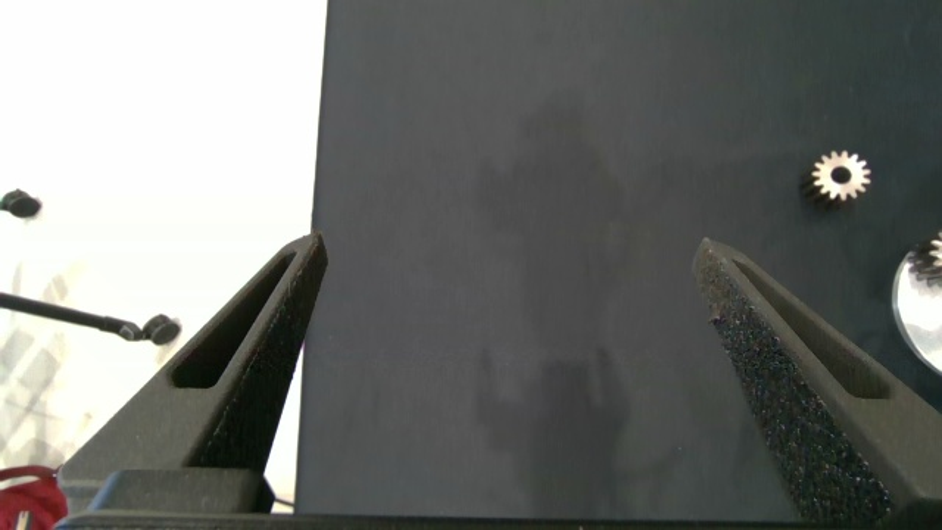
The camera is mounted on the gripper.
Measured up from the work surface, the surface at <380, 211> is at 0 inches.
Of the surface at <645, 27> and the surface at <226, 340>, the surface at <226, 340> is higher.
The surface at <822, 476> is 14 inches above the work surface.
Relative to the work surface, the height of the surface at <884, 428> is 14 inches.
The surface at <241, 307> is 15 inches above the work surface.
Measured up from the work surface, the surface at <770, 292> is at 13 inches.
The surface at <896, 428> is 14 inches above the work surface.
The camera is 18 inches above the work surface.
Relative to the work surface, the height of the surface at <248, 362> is 15 inches.
